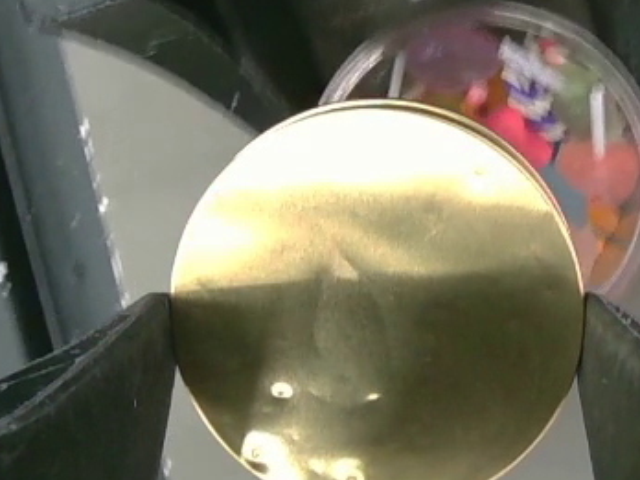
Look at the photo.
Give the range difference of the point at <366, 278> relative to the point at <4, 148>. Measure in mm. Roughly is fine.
-124 mm.
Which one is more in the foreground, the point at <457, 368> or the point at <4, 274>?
The point at <457, 368>.
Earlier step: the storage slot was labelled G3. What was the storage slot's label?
G3
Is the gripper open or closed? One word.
open
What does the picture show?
A shiny gold disc or lid sits between dark gripper fingers, with a clear round container of colourful items behind it.
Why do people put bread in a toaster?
To make it warm, brown and crisp.
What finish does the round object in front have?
shiny, reflective metallic
